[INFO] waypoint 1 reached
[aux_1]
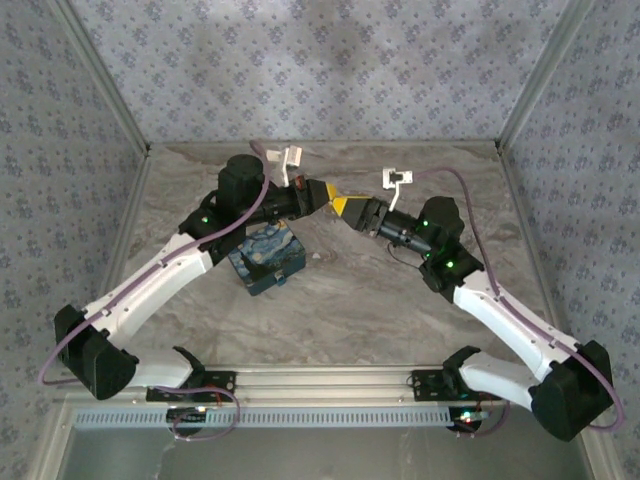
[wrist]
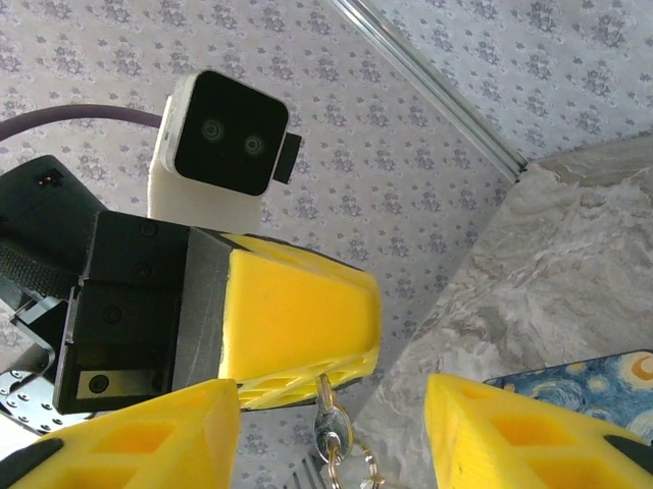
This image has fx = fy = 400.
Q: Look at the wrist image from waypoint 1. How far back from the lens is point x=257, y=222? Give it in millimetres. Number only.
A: 181
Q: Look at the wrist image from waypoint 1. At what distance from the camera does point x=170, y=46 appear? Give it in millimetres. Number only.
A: 679
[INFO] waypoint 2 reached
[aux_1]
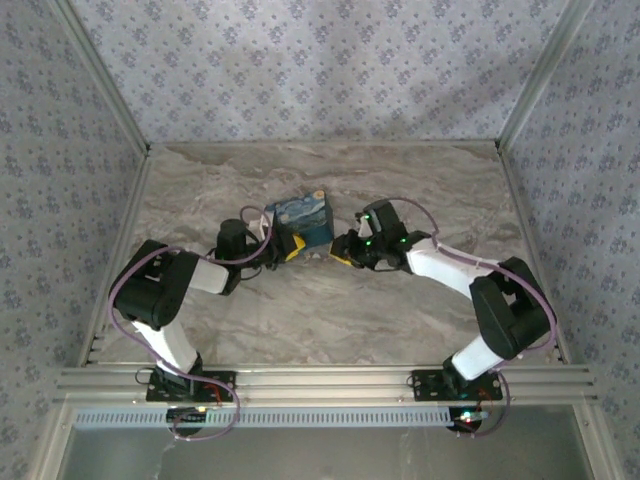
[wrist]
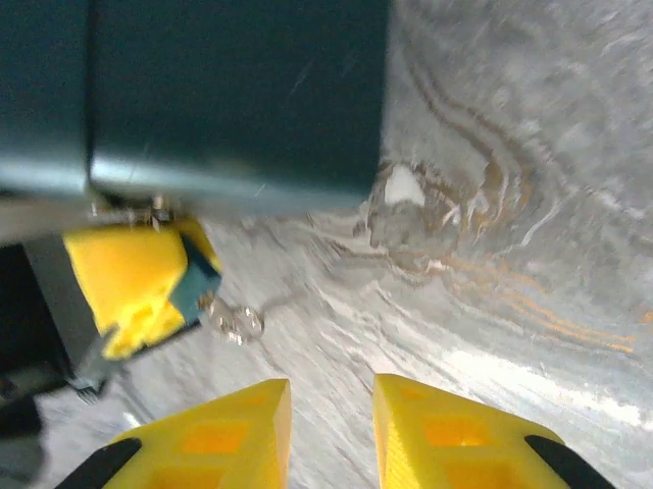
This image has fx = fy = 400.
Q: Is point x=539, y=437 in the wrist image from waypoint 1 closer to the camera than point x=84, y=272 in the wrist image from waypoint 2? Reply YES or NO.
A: YES
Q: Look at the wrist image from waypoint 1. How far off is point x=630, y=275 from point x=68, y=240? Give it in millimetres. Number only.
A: 542
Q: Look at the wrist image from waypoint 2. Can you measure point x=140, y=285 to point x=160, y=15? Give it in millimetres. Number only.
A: 91
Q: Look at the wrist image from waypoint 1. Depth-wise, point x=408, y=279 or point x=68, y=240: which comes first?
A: point x=68, y=240
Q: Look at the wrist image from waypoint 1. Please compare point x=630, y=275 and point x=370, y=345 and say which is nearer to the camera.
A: point x=370, y=345
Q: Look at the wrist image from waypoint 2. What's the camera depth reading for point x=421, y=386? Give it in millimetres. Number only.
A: 82
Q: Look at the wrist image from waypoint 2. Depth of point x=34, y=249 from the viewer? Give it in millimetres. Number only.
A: 151
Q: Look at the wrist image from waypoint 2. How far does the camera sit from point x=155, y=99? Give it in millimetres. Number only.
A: 75
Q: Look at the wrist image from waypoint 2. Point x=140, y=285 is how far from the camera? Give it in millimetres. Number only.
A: 136
